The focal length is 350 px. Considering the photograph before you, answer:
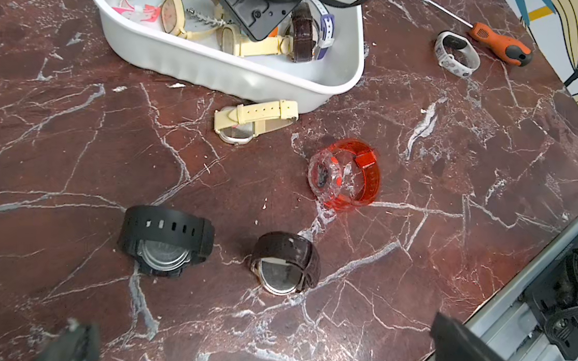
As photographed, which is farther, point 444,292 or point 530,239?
point 530,239

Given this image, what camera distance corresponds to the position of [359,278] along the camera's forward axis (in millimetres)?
332

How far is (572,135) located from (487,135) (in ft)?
0.66

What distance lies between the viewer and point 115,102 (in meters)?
0.28

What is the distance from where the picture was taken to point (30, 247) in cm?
22.9

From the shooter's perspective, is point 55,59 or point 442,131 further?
point 442,131

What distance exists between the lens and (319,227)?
33.0 centimetres

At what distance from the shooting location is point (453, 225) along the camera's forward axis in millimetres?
402

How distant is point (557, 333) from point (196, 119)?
0.42 m

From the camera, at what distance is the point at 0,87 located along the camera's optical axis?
245 millimetres

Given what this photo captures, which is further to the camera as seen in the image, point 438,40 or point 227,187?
point 438,40

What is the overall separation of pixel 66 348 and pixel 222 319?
0.646ft

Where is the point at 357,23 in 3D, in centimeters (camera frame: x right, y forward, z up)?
(6.9, 34.1, 14.9)

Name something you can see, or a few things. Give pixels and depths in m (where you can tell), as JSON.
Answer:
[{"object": "brown watch", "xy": [284, 262], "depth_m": 0.273}, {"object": "storage box", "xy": [199, 66], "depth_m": 0.277}, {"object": "black watch", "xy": [165, 240], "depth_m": 0.208}, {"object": "white band", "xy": [456, 51]}]

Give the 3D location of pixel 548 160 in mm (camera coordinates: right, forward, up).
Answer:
(364, 519, 29)

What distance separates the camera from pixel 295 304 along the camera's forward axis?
299 millimetres

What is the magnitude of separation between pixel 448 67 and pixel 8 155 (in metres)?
0.51

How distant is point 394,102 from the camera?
0.42m
